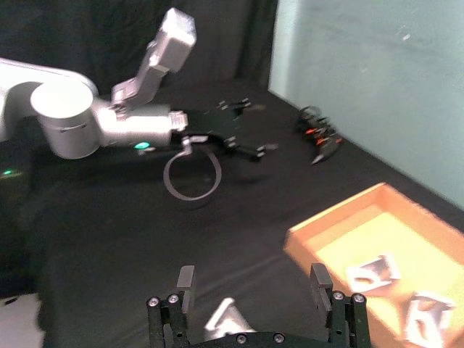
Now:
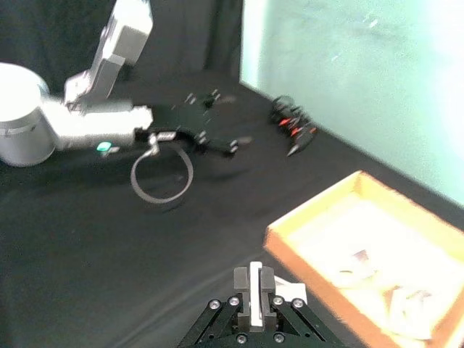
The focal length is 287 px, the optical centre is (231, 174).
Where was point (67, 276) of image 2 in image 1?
[103, 261]
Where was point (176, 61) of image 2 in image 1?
[208, 68]
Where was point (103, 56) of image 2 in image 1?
[149, 66]
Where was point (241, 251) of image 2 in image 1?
[262, 252]
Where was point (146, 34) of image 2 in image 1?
[190, 46]
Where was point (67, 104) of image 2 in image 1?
[114, 107]
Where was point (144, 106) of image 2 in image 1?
[180, 111]
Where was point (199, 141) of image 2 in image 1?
[229, 145]
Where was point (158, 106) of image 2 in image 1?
[193, 111]
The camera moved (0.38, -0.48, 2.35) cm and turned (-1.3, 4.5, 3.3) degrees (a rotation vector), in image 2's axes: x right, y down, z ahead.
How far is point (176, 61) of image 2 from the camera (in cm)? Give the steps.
In image 1: (208, 68)
Lens distortion: small
Corrected for the turn = (208, 68) rotated by (1.3, -4.5, -3.3) degrees = (178, 62)
Shift in x = 178 - 176 = 2 px, too small to triangulate
Depth ~ 84.3 cm
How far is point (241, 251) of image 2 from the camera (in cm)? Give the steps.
In image 1: (262, 252)
Lens distortion: small
Corrected for the turn = (262, 252) rotated by (1.3, -4.5, -3.3) degrees = (243, 243)
Shift in y = 243 - 251 = -8 px, too small to triangulate
Depth ~ 35.7 cm
